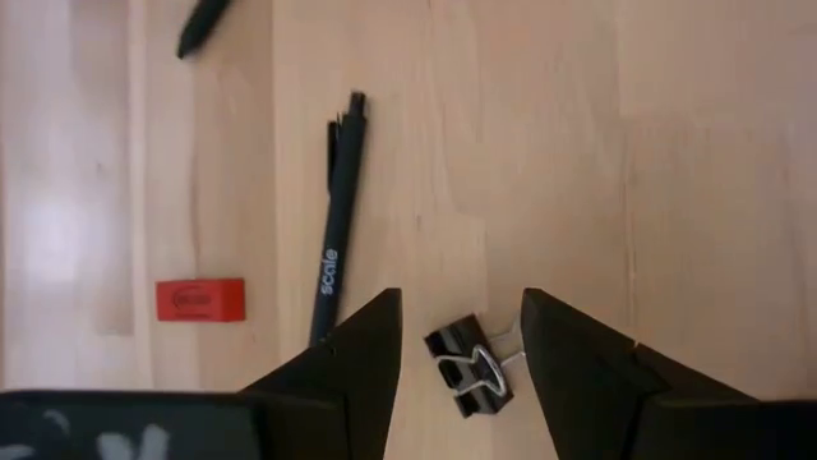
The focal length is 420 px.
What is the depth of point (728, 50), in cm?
12.5
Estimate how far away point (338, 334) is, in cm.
7.5
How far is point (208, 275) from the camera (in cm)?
18.7
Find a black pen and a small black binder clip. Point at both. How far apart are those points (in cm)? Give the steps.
Black pen: pixel (335, 230), depth ≈ 15.7 cm
Small black binder clip: pixel (470, 371), depth ≈ 14.2 cm
Difference across the image ≈ 6.9 cm
Depth difference = 15.7 − 14.2 = 1.5 cm
Distance = √(difference across the image² + depth difference²) = √(6.9² + 1.5²) = 7.1 cm
